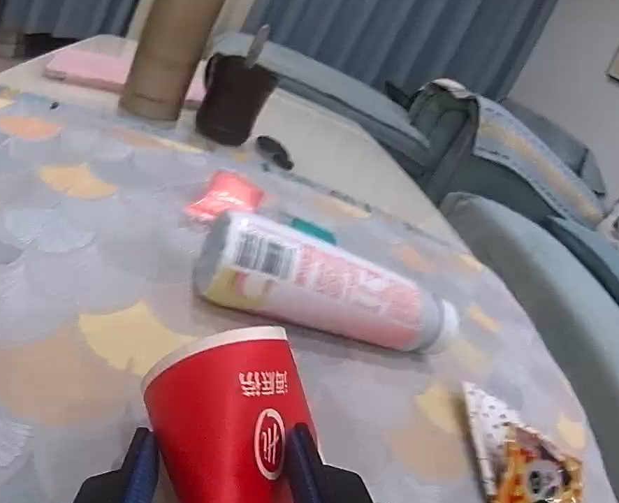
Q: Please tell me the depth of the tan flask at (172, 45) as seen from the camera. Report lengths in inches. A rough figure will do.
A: About 15 inches
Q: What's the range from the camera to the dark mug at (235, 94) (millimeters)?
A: About 449 millimeters
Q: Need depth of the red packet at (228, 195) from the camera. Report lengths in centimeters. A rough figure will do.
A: About 30 centimeters
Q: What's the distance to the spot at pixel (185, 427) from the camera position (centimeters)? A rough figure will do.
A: About 11 centimeters
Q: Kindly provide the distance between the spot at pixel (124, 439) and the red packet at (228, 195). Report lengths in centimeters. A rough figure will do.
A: About 20 centimeters
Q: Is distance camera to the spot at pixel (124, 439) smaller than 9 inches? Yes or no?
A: Yes
